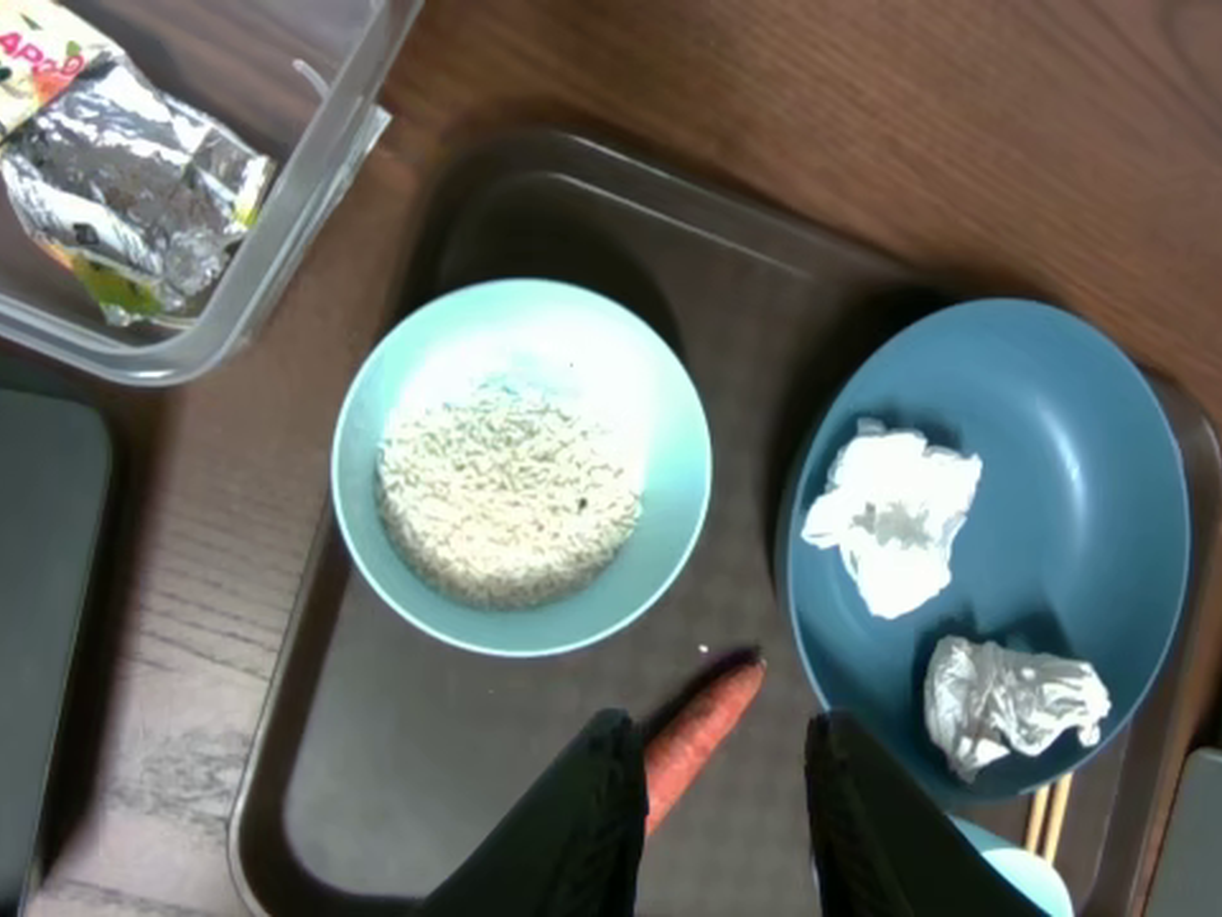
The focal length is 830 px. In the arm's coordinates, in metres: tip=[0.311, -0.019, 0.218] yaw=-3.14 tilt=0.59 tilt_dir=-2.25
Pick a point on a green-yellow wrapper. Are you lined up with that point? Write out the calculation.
Green-yellow wrapper: at (103, 128)
Where the gripper would land: (482, 550)
Offset right in the image ~ -0.111 m
Offset up in the image ~ 0.130 m
Image right, in the arm's axes = (cos(yaw), sin(yaw)) = (cos(-3.14), sin(-3.14)) = (-1.000, -0.002)
Image up, in the arm's axes = (-sin(yaw), cos(yaw)) = (0.002, -1.000)
Move = offset right * image right + offset up * image up = -0.111 * (-1.000, -0.002) + 0.130 * (0.002, -1.000) = (0.111, -0.130) m
New position = tip + move = (0.311, -0.019) + (0.111, -0.130) = (0.422, -0.149) m
Length of the move = sqrt(0.111**2 + (-0.130)**2) = 0.171 m
Lined up (within 0.02 m)? 0.171 >= 0.02, so no
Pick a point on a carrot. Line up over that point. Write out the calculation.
Carrot: at (709, 727)
Where the gripper would land: (482, 550)
Offset right in the image ~ 0.085 m
Offset up in the image ~ -0.071 m
Image right, in the arm's axes = (cos(yaw), sin(yaw)) = (cos(-3.14), sin(-3.14)) = (-1.000, -0.002)
Image up, in the arm's axes = (-sin(yaw), cos(yaw)) = (0.002, -1.000)
Move = offset right * image right + offset up * image up = 0.085 * (-1.000, -0.002) + (-0.071) * (0.002, -1.000) = (-0.085, 0.071) m
New position = tip + move = (0.311, -0.019) + (-0.085, 0.071) = (0.226, 0.052) m
Length of the move = sqrt((-0.085)**2 + 0.071**2) = 0.111 m
Lined up already (within 0.02 m)? 0.111 >= 0.02, so no
